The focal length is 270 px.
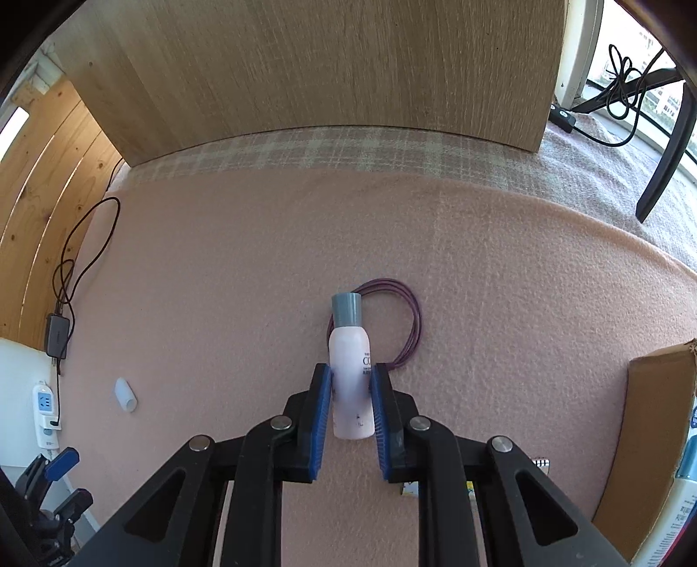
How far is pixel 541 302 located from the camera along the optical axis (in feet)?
0.405

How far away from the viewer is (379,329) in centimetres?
14.2

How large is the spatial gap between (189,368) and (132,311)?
0.108 metres

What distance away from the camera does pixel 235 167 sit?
209 mm

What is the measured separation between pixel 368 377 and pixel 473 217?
111mm

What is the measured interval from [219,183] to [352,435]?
8.91 inches

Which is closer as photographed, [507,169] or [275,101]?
[507,169]

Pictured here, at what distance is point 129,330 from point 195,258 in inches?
4.18

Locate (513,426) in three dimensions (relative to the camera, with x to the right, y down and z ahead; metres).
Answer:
(0.086, 0.065, 0.111)

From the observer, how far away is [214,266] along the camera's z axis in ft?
0.592

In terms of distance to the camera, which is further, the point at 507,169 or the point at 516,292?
the point at 507,169

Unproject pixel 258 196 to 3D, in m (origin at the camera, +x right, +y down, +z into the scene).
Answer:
(-0.071, -0.082, 0.188)

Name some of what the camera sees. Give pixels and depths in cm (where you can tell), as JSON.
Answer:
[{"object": "cardboard box", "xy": [654, 432]}, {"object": "pink bottle", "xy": [349, 367], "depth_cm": 12.3}, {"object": "purple hair tie", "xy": [407, 323]}]

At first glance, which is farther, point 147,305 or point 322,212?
point 147,305

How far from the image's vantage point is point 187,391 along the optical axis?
0.160 m

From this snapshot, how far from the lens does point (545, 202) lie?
13.3 centimetres

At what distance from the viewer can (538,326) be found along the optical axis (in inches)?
4.76

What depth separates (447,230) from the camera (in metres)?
0.147
